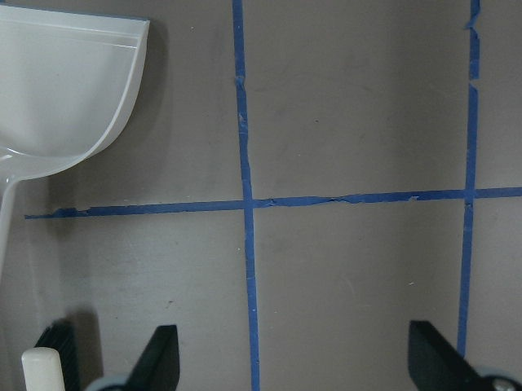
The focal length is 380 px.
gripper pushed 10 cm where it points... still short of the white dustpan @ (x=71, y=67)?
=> yes
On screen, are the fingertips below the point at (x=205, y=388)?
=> no
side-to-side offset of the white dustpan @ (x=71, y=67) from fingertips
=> left by 21.1 cm
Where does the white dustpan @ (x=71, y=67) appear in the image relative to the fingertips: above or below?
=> above
